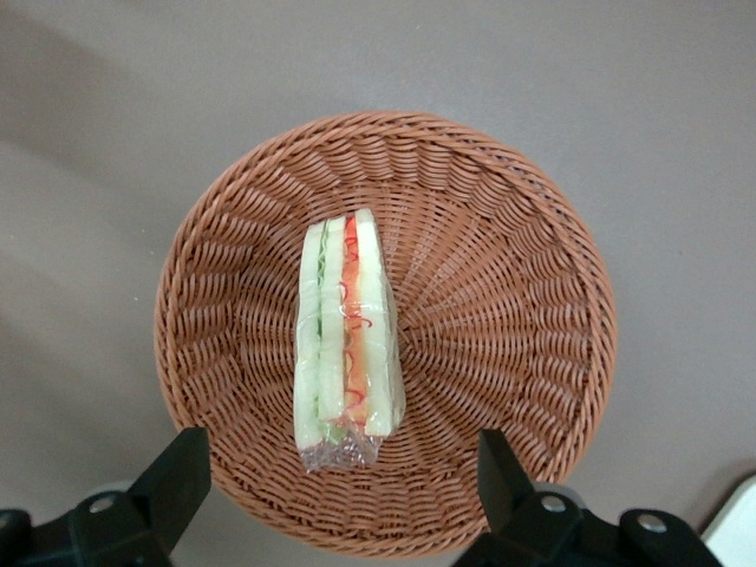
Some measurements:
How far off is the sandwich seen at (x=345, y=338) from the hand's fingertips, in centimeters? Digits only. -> 8.4
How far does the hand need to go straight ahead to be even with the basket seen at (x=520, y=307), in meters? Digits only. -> 0.160
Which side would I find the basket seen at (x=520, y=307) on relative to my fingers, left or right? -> right
